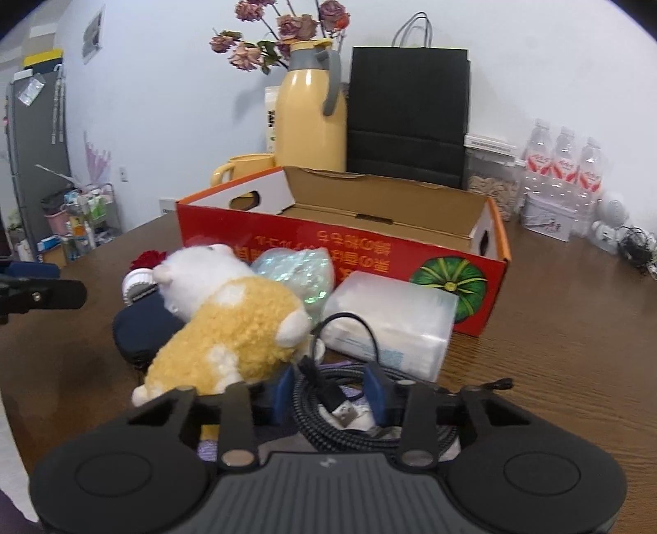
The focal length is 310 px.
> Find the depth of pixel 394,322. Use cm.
It's about 18.7 cm away.
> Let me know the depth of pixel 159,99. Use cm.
Roughly 92.9 cm from the viewpoint.
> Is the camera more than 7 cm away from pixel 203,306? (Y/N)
Y
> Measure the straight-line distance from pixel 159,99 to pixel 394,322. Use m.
They're about 1.344 m apart.
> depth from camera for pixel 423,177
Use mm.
Pixel 423,177 sits about 560 mm away.
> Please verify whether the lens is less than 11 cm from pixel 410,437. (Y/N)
Y
